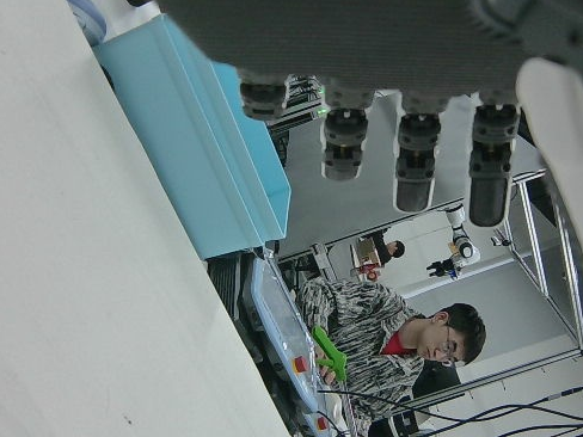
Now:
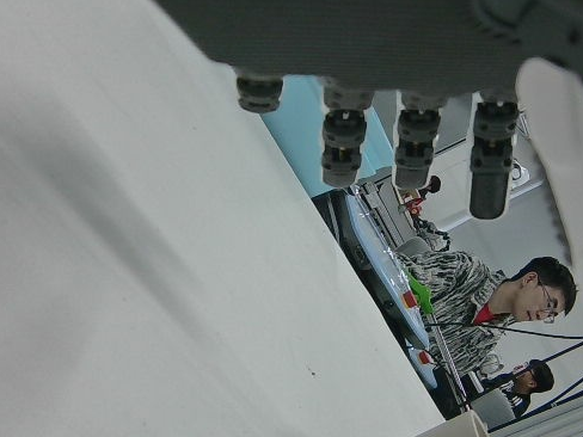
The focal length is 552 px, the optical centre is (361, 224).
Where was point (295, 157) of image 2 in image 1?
[191, 221]
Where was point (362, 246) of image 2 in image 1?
[257, 308]
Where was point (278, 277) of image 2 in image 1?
[120, 331]
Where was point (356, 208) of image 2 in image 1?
[265, 272]
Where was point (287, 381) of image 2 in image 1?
[90, 424]
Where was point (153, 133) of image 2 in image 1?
[8, 198]
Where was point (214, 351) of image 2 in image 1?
[5, 389]
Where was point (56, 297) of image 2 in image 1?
out of view
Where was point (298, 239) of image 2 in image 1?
[164, 297]
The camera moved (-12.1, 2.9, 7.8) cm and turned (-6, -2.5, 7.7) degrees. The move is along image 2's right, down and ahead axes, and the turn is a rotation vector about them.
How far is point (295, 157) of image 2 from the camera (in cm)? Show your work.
Same point in image 1: (191, 221)
Lens distortion: small
Corrected for the turn = (191, 221) rotated by (6, 2.5, -7.7) degrees = (214, 185)
Shift in x = 214 - 295 = -81 px
Pixels from centre = 214 - 361 = -147 px
Depth = (focal length * move right - pixels from centre * move ahead) / shift = (552 * (-12.1) - (-147) * 7.8) / (-81) = (-6679.2 - (-1146.6)) / (-81) = -5532.6 / (-81) = 68.3 cm
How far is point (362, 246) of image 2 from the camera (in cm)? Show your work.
Same point in image 1: (257, 308)
Lens distortion: small
Corrected for the turn = (257, 308) rotated by (6, 2.5, -7.7) degrees = (291, 261)
Shift in x = 291 - 362 = -71 px
Pixels from centre = 291 - 361 = -70 px
Depth = (focal length * move right - pixels from centre * move ahead) / shift = (552 * (-12.1) - (-70) * 7.8) / (-71) = (-6679.2 - (-546)) / (-71) = -6133.2 / (-71) = 86.4 cm
